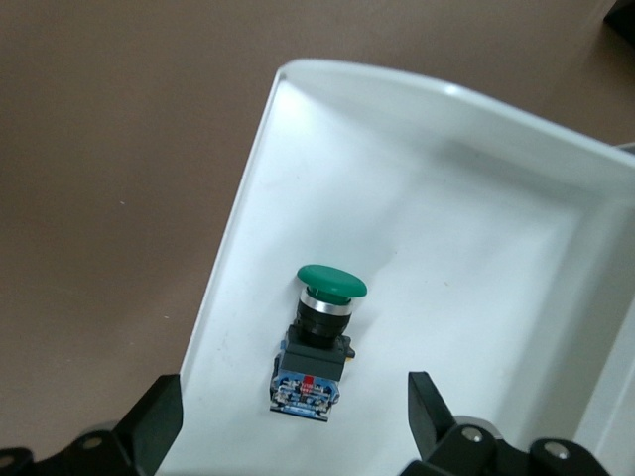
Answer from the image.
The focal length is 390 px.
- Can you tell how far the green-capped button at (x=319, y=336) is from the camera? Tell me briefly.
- The distance from the camera to the green-capped button at (x=319, y=336) is 20.3 cm.
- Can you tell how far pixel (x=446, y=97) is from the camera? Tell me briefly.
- The distance from the camera to pixel (x=446, y=97) is 23.5 cm.
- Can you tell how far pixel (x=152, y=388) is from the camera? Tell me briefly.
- The distance from the camera to pixel (x=152, y=388) is 13.4 cm.
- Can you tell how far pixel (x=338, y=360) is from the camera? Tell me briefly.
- The distance from the camera to pixel (x=338, y=360) is 20.5 cm.
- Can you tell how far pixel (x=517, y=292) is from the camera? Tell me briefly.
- The distance from the camera to pixel (x=517, y=292) is 24.7 cm.
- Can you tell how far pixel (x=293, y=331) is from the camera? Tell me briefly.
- The distance from the camera to pixel (x=293, y=331) is 21.4 cm.
